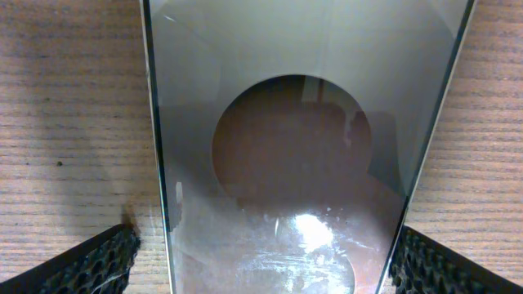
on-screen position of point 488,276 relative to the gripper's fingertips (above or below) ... below
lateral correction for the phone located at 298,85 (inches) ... right: 0.4
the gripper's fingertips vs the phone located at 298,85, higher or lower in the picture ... lower
